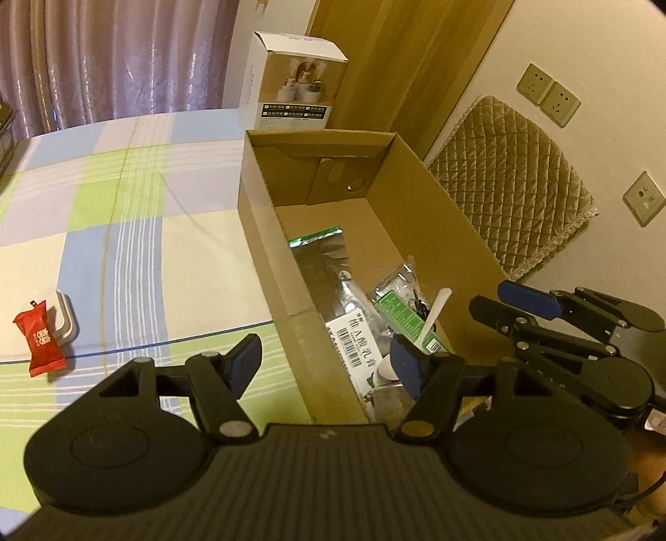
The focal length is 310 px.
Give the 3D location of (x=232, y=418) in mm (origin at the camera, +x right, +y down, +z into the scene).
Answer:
(-23, 36, 65)

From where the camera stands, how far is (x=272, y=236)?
265mm

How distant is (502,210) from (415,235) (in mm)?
398

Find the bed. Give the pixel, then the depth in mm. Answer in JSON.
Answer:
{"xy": [137, 244], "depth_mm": 334}

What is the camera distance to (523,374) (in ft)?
0.259

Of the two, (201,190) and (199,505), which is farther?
(201,190)

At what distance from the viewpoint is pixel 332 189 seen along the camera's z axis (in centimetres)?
44.5

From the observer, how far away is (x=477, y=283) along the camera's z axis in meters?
0.326

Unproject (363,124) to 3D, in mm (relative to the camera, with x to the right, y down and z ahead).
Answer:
(91, -360, 728)

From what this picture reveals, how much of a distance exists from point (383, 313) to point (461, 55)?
73.0 centimetres

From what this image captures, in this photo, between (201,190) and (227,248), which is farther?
(201,190)

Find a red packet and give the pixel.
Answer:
(40, 337)

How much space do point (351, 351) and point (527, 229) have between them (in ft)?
1.853

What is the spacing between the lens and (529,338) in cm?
14.7

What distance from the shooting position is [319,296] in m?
0.318

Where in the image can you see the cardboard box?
[265,233]

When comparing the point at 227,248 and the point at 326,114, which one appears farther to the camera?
the point at 326,114

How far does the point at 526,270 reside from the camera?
605 mm

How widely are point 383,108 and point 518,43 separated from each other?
42.9 cm

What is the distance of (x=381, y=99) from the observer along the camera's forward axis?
67.7cm
